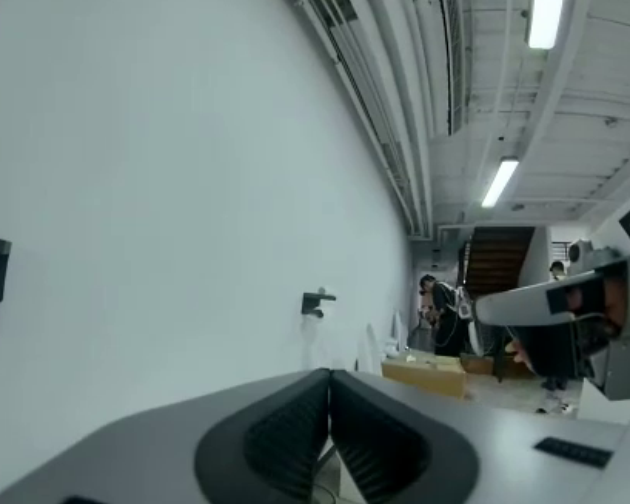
[request] camera to pixel 376,253 distance pls
In centimetres, please. Roughly is fine. Reply in plain English.
[reply] Its depth is about 217 cm.
[request] Length of the straight line joining pixel 344,383 and pixel 376,253? In centimetres, please. Roughly is fine. Reply in plain English.
[reply] 216 cm or so.
[request] At what distance from the camera does pixel 489,85 appear? In centimetres, please. Roughly is fine. Reply in plain English.
[reply] It's about 140 cm away.
